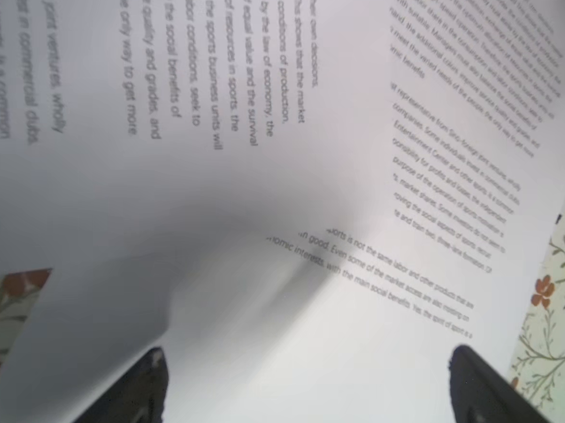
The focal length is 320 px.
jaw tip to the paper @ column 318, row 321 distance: 3.7 cm.
